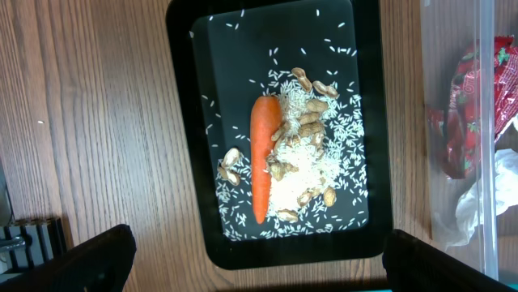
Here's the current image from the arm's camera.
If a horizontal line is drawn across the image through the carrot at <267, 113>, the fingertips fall below it.
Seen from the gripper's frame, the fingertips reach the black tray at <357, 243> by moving 4.3 inches right, 6.1 inches down and 5.8 inches forward.
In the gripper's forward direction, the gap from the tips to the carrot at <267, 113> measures 6.8 inches.
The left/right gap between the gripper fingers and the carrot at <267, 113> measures 0.3 inches right.
